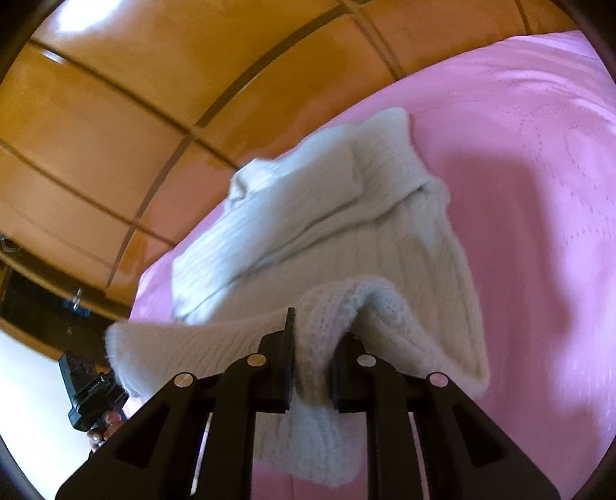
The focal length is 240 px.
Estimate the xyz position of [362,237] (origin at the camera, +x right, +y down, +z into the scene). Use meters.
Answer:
(0.044, -0.016, 0.187)

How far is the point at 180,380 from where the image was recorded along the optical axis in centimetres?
6.6

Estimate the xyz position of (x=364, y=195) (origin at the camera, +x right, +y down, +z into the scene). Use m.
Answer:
(0.051, -0.055, 0.203)

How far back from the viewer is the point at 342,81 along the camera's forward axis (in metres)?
0.31

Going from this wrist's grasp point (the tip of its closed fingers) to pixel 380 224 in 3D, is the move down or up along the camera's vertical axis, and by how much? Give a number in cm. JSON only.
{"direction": "up", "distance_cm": 6.2}

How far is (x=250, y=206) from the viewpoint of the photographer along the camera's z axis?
1.030 feet

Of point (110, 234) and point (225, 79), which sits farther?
point (110, 234)

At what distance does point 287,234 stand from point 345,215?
6.4cm

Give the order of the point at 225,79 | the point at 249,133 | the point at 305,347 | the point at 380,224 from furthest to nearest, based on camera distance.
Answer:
the point at 249,133, the point at 225,79, the point at 380,224, the point at 305,347

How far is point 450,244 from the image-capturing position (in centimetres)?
14.4

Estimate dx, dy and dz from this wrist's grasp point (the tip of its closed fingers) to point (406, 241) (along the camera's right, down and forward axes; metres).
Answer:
(0.072, -0.048, 0.035)

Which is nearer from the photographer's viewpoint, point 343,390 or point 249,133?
point 343,390

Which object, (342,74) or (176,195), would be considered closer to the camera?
(342,74)

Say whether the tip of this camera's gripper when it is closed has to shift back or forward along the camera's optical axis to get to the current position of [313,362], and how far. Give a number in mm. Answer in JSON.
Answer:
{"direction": "back", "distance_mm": 40}

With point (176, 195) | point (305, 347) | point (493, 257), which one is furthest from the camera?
point (176, 195)

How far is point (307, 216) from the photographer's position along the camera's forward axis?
23.0 cm

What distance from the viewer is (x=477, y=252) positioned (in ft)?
0.42

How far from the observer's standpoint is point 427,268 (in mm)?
147

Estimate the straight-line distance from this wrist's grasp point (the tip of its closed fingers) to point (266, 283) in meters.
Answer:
0.12

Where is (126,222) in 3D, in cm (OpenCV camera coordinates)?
(-53.8, -10.4, 55.5)

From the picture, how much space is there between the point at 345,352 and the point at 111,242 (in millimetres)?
884

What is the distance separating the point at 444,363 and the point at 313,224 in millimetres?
164

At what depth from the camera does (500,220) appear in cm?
12.3

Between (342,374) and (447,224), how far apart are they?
0.14 meters

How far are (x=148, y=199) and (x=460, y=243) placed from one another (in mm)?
637

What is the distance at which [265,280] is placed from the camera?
9.48 inches

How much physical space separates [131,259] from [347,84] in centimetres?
87.6
